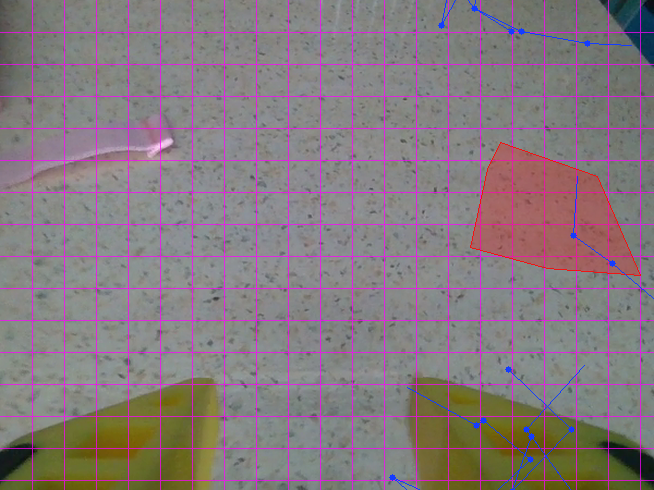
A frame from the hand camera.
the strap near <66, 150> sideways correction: 12.8cm to the left
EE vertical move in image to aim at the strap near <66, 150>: Up
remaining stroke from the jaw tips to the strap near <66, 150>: 15.1cm
